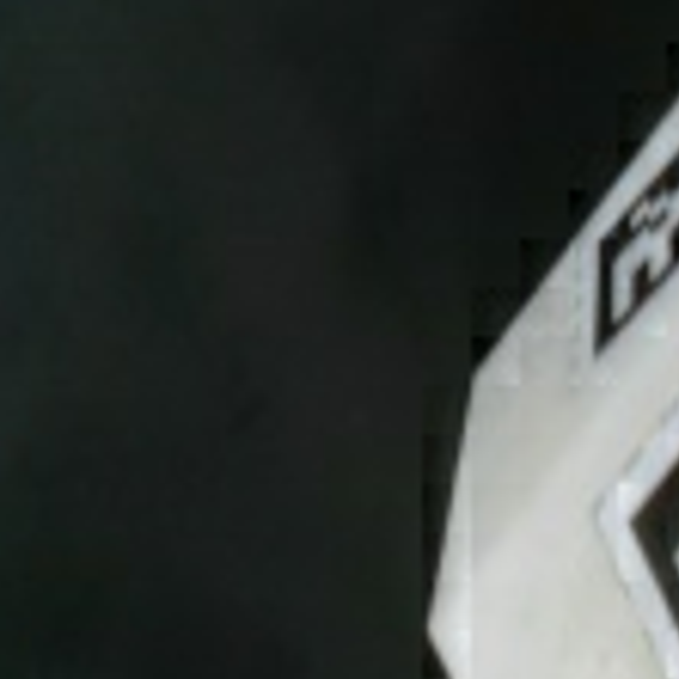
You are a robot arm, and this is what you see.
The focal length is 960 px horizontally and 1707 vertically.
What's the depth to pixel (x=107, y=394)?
I'd say 13.7 centimetres.

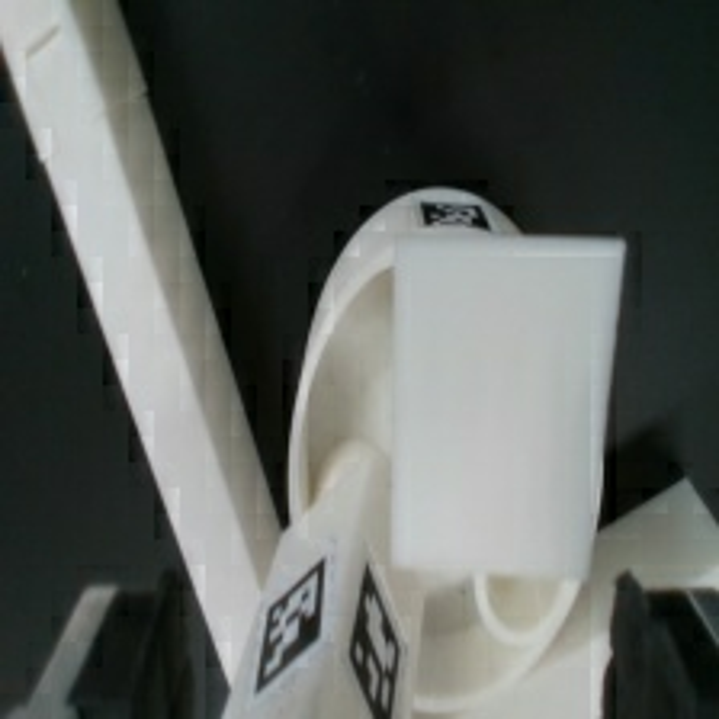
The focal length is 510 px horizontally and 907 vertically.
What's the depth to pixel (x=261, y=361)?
I'd say 18.8 centimetres.

